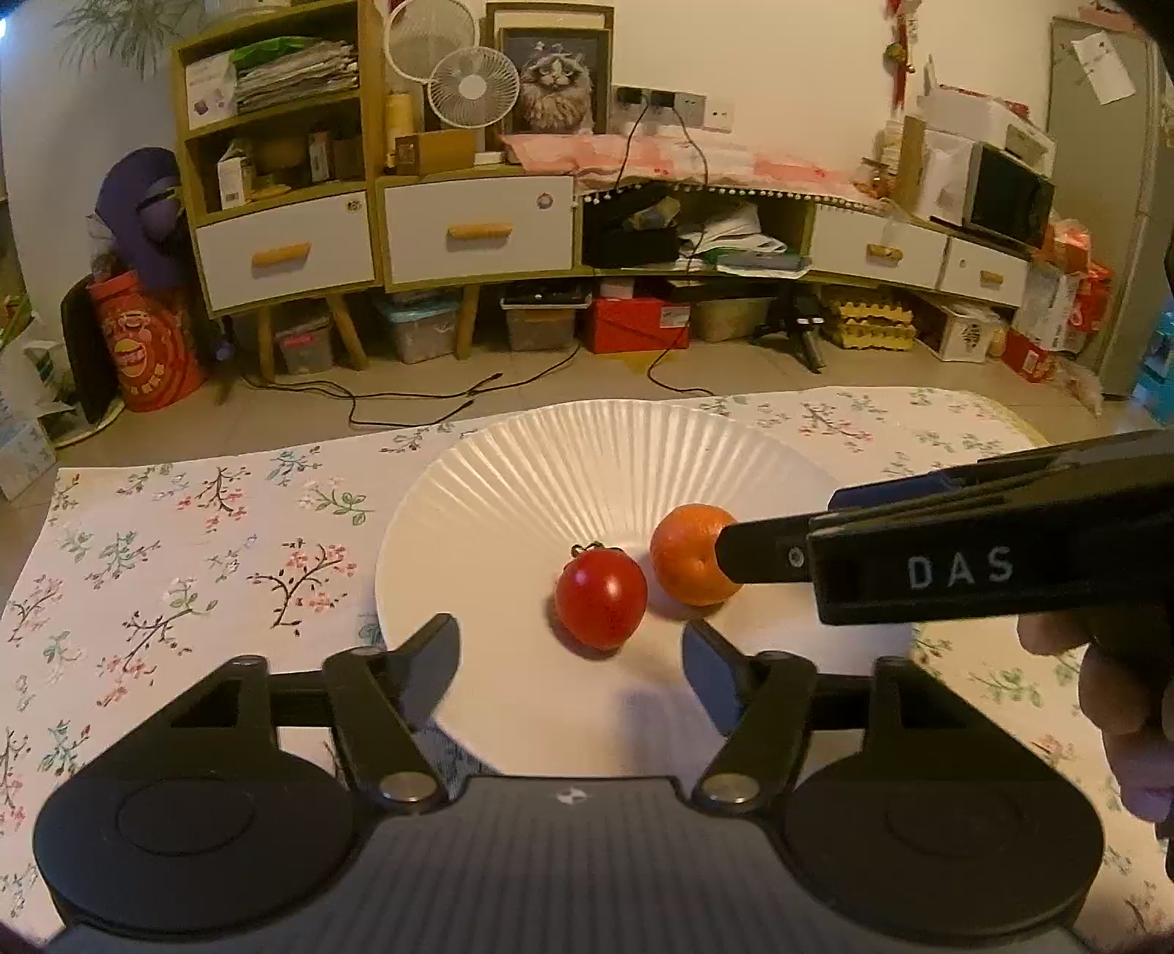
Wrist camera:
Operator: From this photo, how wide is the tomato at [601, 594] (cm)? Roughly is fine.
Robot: 3
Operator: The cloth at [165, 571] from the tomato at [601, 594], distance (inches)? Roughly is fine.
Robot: 9
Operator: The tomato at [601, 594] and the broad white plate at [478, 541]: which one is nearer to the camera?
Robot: tomato
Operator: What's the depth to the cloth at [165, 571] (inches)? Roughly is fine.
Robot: 9
